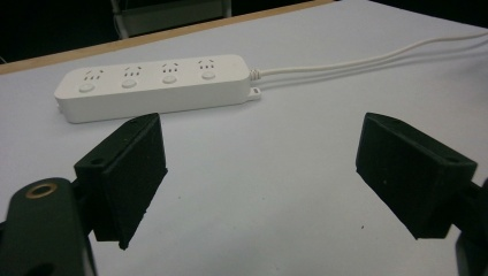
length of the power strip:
19.5 centimeters
